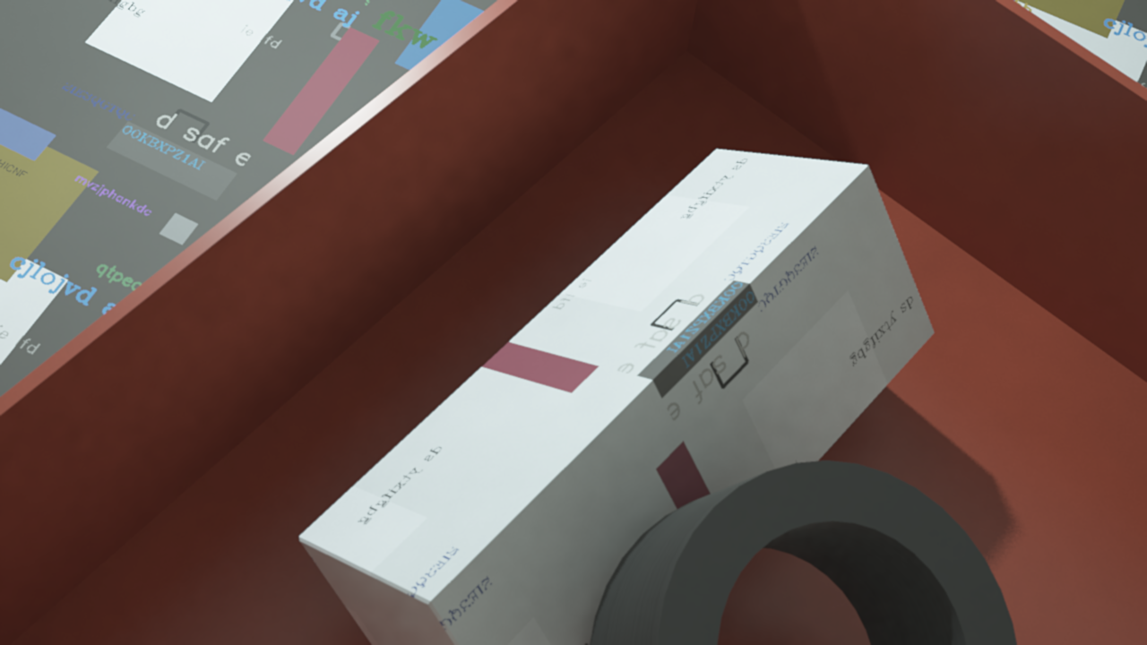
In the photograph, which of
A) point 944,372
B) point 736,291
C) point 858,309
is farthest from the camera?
point 944,372

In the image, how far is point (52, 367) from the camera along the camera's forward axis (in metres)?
0.44

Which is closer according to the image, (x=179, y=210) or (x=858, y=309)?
(x=858, y=309)

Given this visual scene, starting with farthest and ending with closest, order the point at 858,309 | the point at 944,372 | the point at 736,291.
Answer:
the point at 944,372 → the point at 858,309 → the point at 736,291

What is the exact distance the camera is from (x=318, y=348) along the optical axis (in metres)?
0.56

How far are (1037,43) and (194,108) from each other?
0.31 meters

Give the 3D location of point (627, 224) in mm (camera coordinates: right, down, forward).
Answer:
(20, -36, 618)

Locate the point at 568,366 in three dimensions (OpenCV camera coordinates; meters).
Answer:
(-0.001, 0.013, 0.501)

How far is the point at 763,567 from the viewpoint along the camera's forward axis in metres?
0.55

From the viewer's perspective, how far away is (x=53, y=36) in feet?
2.12

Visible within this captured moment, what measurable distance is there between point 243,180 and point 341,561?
19.8 centimetres

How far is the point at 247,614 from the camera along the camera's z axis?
20.93 inches

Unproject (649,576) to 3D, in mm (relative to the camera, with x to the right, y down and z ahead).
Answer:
(20, 68, 446)

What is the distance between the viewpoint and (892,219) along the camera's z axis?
2.062ft

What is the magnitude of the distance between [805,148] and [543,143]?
0.11m

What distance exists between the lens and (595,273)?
0.54 m

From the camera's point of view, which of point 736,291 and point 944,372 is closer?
point 736,291

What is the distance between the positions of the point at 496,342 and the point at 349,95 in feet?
0.40

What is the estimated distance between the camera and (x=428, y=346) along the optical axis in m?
0.59

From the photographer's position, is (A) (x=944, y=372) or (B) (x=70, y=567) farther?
(A) (x=944, y=372)

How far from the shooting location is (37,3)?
65.3 cm

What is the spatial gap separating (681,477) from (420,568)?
0.279 ft
